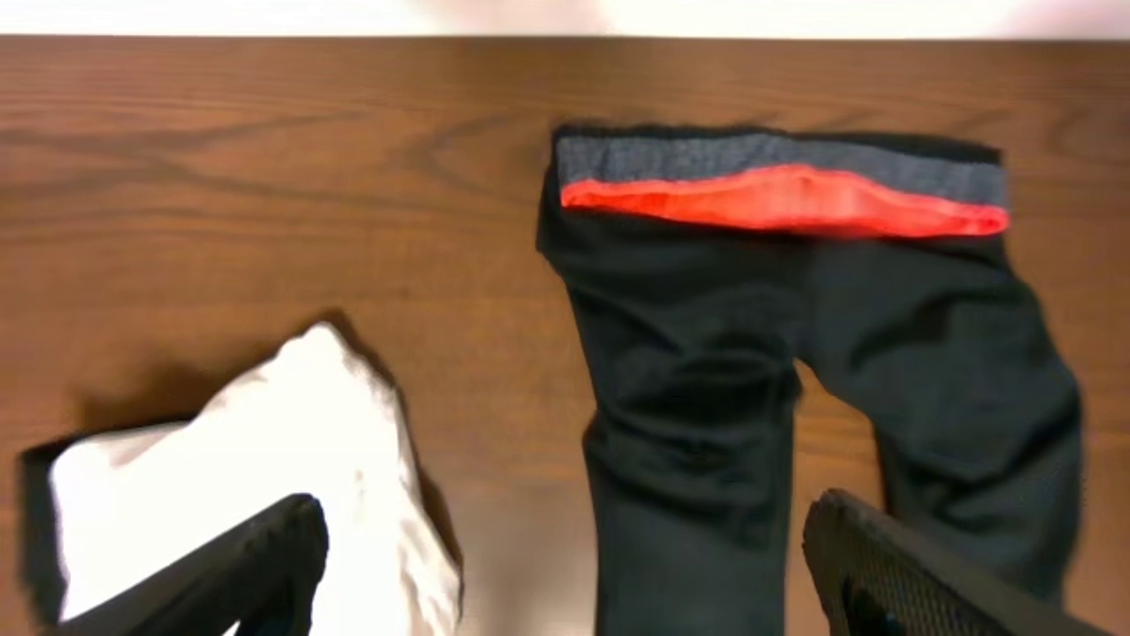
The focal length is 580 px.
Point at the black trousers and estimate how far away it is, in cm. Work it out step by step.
Location: (754, 249)
Edge pixels: (595, 390), (1048, 335)
Size in pixels = √((1048 − 595)² + (390 − 335)²) = 456 px
Actual size ≈ 36.2 cm
Distance = focal length × actual size / size in pixels = 580 × 36.2 / 456 = 46.0 cm
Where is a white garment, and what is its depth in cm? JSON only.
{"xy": [301, 431], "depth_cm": 36.1}
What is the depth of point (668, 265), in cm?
41.8
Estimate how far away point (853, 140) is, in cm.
46.5
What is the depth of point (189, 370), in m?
0.41
